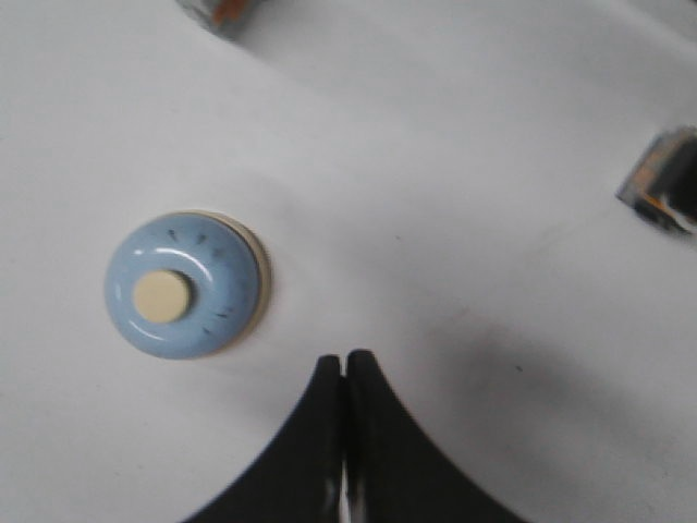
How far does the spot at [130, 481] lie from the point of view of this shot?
9.3 inches
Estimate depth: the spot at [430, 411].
9.4 inches
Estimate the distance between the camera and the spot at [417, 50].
9.1 inches
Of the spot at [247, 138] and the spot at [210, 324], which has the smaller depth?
The spot at [210, 324]
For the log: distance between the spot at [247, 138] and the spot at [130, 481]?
6.2 inches
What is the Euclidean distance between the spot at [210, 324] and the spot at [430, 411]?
4.1 inches
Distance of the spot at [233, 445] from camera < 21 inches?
Yes
